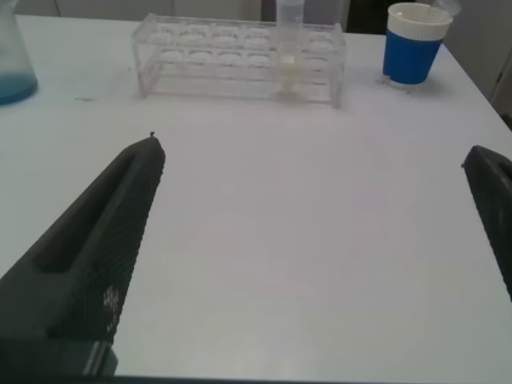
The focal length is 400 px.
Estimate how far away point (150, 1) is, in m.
1.32
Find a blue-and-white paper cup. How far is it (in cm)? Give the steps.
Position in the image: (418, 21)
Edges: (414, 83), (421, 4)
Size in pixels = √((421 - 414)² + (83 - 4)²) = 79 px
Real size ≈ 10.0 cm
Distance from the camera = focal length · real size / size in pixels = 400 · 10.0 / 79 = 50.6 cm
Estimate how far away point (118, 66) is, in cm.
53.1
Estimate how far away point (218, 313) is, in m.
0.27
